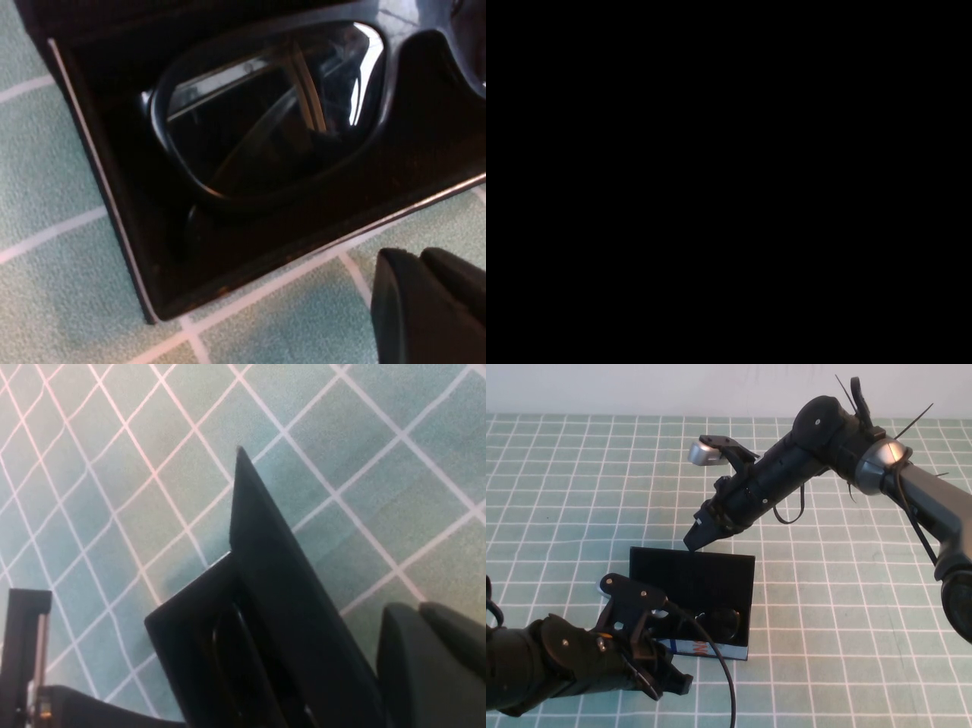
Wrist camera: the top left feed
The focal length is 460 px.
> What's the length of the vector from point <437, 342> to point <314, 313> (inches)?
About 2.5 inches.
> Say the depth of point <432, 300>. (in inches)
About 3.4 inches from the camera.
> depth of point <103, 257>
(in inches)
The depth is 5.1 inches.
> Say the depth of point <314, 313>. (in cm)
The camera is 13.4 centimetres from point <314, 313>.
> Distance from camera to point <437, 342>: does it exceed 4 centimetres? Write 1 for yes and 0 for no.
1
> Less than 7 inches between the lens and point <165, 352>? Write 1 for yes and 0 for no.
1
